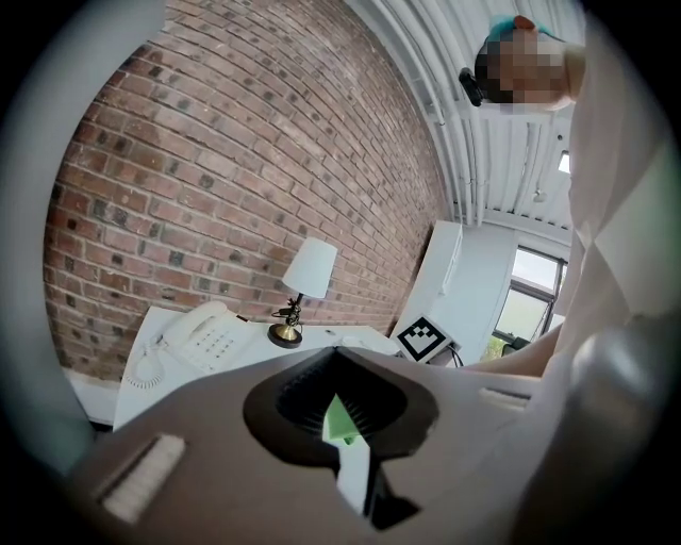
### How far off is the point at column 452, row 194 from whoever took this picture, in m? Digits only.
1.971

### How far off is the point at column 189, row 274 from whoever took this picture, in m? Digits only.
0.385

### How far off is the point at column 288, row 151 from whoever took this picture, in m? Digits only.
0.472

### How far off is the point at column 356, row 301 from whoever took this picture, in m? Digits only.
1.029

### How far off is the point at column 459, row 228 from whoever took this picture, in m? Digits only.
1.379

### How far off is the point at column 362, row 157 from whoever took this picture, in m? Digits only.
0.692

